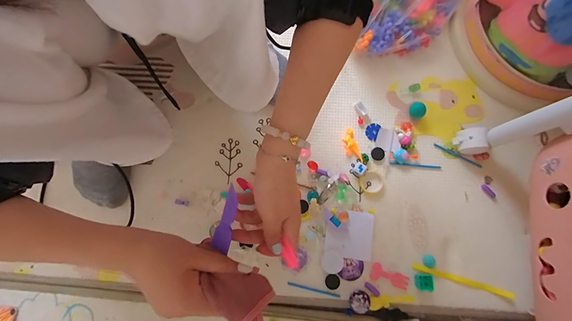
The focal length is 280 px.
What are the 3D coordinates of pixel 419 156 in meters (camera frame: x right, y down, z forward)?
(0.212, -0.007, 0.444)

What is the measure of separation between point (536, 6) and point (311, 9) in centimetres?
33.2

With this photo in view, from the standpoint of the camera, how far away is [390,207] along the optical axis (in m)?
0.43

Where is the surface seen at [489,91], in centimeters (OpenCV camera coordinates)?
(33.9, -11.5, 46.4)

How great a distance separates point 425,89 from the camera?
466mm

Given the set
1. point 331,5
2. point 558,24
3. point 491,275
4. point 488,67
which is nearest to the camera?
point 331,5

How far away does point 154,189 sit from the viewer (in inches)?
17.29

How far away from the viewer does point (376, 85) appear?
18.64 inches

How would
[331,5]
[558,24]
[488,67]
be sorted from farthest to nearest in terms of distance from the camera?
[488,67], [558,24], [331,5]

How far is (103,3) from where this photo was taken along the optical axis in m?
0.15

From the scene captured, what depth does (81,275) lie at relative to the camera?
0.42m

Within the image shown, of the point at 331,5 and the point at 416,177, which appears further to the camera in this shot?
the point at 416,177

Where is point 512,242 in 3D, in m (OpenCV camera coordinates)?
(0.334, 0.121, 0.411)

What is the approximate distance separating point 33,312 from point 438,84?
71.8cm

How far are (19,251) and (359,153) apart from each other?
409mm

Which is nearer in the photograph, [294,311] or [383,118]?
[294,311]

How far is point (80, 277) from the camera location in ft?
1.37

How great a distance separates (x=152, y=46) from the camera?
48.3 cm

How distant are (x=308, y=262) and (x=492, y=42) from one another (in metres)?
0.44

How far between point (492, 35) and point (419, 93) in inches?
4.95

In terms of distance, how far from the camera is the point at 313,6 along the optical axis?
25.4 centimetres

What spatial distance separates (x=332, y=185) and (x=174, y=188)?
0.25m

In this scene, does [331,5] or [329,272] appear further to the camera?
[329,272]
